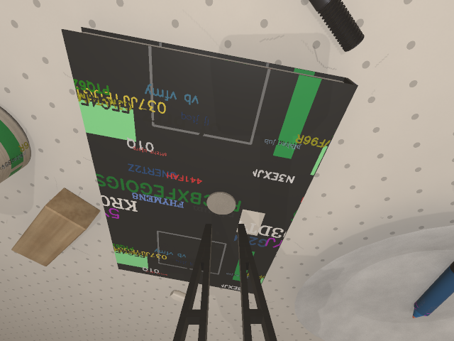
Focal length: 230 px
(1) Tell me the sideways distance I'd have to cover to line up with the coin at (220, 203).
Solution: left 3mm
(2) In image terms, is the marker at (435, 293) left of the end effector?
Solution: no
(3) Could you tell me how far to the left or right the block at (55, 227) is from the fingers?
Solution: left 145mm
(4) am i left of the book at (198, 148)
Solution: no
(5) fingertips to the book at (198, 148), forward component along the approach axis only?
Solution: approximately 26mm
